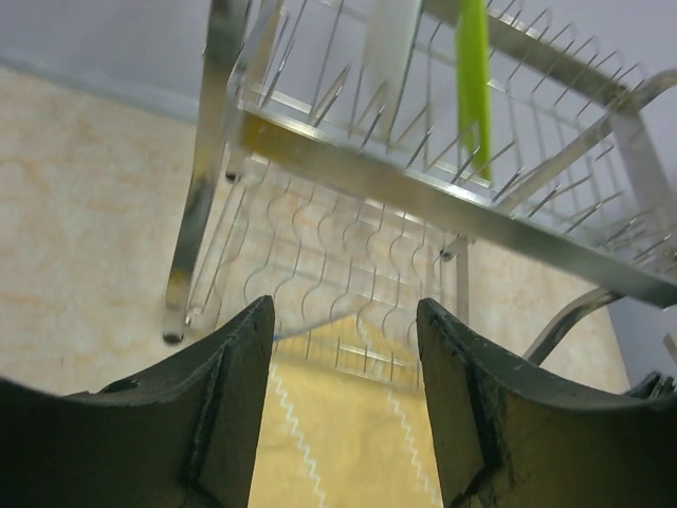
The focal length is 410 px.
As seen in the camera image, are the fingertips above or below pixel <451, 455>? above
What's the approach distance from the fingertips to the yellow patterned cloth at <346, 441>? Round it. roughly 7 centimeters
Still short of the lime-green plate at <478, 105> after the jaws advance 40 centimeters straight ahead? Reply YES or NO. NO
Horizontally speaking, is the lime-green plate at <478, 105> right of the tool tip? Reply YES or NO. YES
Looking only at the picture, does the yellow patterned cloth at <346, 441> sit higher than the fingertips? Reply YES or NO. NO
